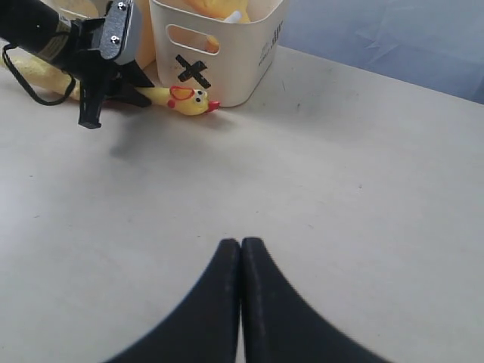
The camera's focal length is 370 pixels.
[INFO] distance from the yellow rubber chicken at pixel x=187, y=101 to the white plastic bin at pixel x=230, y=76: 7.3 centimetres
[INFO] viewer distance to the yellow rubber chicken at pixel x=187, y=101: 52.1 centimetres
